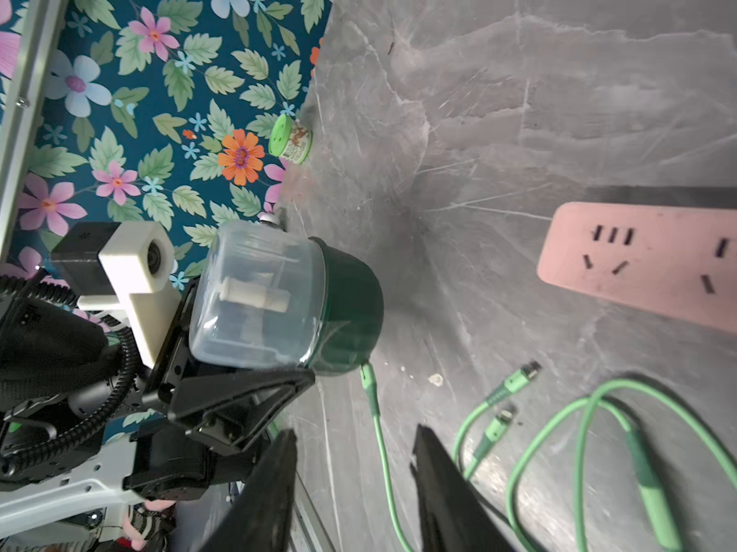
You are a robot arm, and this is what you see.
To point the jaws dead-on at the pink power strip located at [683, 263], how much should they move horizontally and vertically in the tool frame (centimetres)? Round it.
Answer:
Move 14 cm to the right and 3 cm up.
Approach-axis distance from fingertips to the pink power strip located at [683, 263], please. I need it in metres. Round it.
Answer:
Around 0.06 m to go.
